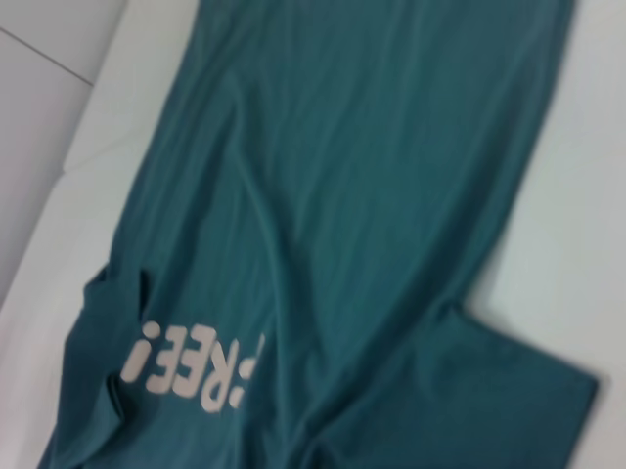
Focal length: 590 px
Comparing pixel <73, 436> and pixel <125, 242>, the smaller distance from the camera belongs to pixel <73, 436>.
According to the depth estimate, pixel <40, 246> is 867mm from the camera.
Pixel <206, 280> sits 483mm from the camera.
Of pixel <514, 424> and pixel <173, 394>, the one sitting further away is pixel <173, 394>.
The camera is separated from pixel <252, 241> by 457mm.
